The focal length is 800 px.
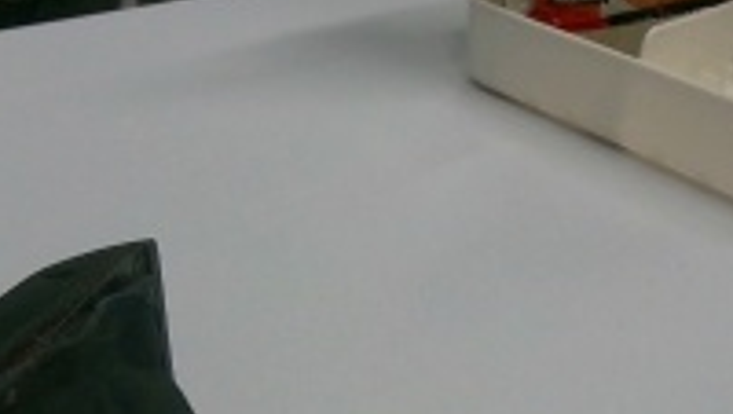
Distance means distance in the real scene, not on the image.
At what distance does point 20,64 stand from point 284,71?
0.419 ft

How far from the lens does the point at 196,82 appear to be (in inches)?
16.66

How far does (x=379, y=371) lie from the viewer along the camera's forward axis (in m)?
0.251

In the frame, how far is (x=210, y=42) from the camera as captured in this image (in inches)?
18.47

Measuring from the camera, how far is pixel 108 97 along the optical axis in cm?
40.2

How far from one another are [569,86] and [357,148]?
0.111 m

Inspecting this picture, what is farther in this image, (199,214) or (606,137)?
(606,137)

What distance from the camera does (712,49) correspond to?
0.419 m

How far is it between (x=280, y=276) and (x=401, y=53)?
22.7 centimetres

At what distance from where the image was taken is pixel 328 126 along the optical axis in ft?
1.288

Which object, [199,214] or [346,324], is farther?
[199,214]

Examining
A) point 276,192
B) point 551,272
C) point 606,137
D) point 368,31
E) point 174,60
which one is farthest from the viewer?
point 368,31

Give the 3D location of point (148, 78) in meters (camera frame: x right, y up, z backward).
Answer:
(-0.107, 0.064, -0.422)

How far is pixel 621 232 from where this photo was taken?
1.078ft

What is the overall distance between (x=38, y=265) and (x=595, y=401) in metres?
0.193

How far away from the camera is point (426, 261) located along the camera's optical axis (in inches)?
11.90

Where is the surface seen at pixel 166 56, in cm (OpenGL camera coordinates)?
(-10.4, 7.9, -44.7)

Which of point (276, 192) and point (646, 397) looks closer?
point (646, 397)

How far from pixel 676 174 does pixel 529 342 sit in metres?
0.158

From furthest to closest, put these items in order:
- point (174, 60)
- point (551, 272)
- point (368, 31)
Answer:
point (368, 31) → point (174, 60) → point (551, 272)

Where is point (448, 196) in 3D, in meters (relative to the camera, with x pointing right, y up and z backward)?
(0.036, 0.005, -0.345)

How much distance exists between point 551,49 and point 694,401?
0.201 m

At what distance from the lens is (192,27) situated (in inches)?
19.21
